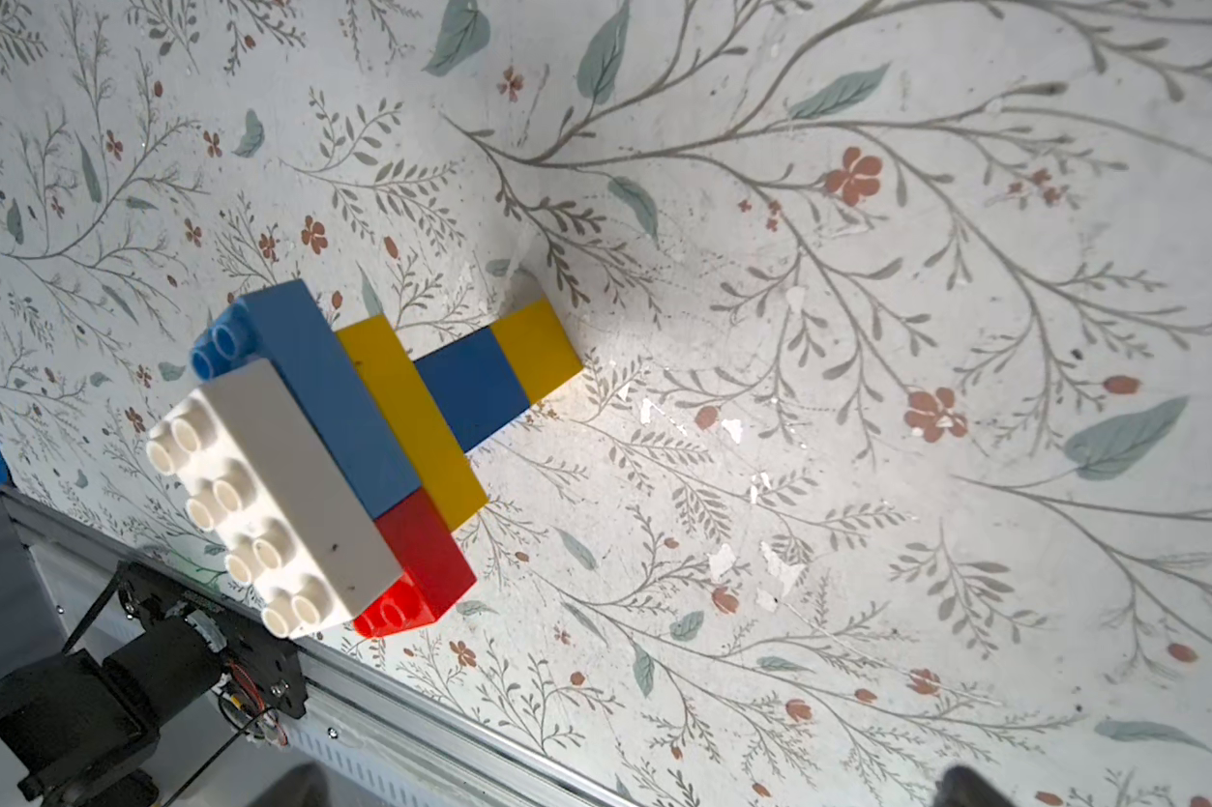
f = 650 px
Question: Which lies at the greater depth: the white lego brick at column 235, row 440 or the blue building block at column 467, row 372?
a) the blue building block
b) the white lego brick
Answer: a

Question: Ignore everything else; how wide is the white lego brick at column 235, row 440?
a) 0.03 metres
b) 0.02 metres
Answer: a

